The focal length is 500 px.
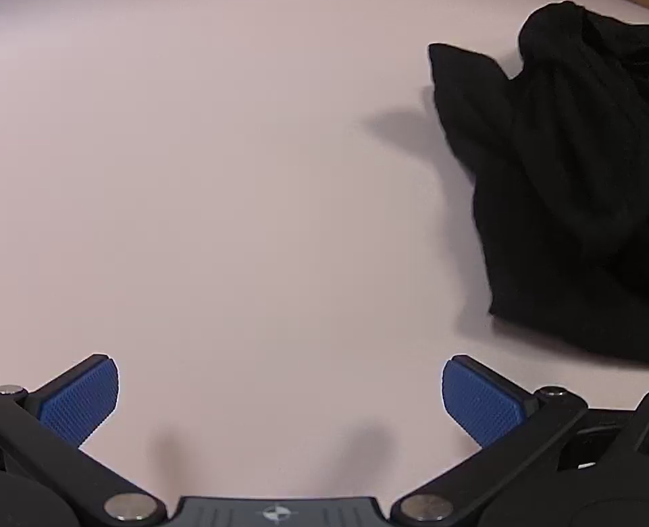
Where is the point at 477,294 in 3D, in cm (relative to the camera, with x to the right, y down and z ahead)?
(6.5, 1.3, 20.9)

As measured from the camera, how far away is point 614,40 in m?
0.267

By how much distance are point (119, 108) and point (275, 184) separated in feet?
0.369

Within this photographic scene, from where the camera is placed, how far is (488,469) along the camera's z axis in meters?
0.072

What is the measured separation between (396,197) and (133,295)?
128mm

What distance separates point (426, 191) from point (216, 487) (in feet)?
0.535

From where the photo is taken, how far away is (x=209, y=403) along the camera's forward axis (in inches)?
6.93

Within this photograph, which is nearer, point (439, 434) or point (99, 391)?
point (99, 391)

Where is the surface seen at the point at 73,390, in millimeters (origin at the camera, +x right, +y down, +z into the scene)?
(-57, 30, 103)

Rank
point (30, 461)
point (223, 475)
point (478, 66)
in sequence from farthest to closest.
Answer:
point (478, 66)
point (223, 475)
point (30, 461)

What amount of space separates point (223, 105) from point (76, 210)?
0.334 feet

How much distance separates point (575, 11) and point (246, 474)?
311mm

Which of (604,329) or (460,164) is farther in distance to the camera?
(460,164)

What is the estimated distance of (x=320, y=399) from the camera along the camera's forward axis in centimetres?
18.0

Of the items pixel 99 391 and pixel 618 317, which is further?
pixel 618 317

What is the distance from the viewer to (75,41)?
312mm

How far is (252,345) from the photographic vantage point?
0.191 m

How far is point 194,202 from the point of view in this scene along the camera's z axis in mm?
231

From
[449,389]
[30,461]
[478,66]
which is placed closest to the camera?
[30,461]

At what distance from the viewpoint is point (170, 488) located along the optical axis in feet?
0.513

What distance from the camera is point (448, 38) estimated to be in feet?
1.077

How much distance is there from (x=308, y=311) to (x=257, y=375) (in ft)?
0.111

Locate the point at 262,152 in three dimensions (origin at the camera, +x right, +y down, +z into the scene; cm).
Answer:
(-3.1, -5.6, 25.1)
